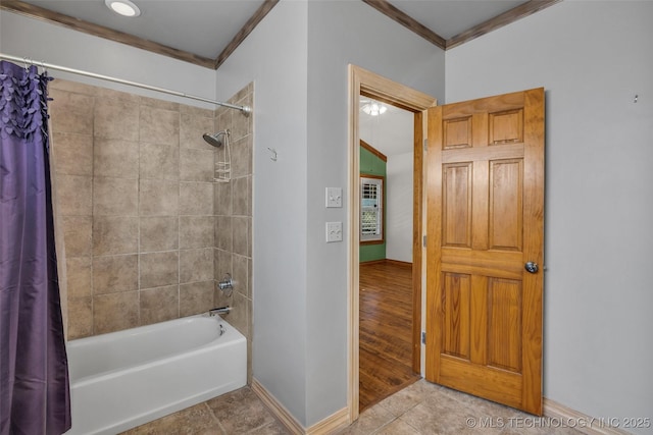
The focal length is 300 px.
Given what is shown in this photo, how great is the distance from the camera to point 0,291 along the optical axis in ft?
4.43

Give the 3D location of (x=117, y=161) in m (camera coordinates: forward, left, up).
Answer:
(2.30, 1.62, 0.44)

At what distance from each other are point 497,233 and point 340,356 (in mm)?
1283

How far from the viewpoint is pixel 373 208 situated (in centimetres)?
737

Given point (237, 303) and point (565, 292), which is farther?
point (237, 303)

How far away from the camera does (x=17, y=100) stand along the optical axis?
1423 millimetres

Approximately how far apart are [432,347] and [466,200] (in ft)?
3.68

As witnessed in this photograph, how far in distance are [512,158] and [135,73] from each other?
2.87m

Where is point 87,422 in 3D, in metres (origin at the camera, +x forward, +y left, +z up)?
(1.64, 1.32, -1.13)

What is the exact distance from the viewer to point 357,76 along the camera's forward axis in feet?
5.92

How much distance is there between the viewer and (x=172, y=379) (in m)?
1.90

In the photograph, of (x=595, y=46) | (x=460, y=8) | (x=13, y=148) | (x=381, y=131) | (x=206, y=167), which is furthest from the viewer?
(x=381, y=131)

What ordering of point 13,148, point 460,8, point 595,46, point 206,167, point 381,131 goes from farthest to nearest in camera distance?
point 381,131, point 206,167, point 460,8, point 595,46, point 13,148

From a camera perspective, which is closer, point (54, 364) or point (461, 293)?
point (54, 364)

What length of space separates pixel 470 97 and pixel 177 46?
7.91 feet

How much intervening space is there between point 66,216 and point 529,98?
3219 mm

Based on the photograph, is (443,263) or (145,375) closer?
(145,375)

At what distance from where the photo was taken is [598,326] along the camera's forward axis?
170cm

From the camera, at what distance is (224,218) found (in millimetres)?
2537

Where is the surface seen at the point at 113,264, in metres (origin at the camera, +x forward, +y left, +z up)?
(2.30, 1.65, -0.36)

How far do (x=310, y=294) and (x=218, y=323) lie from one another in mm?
1304

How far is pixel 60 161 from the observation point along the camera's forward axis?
210 centimetres

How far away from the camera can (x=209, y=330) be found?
2.56m
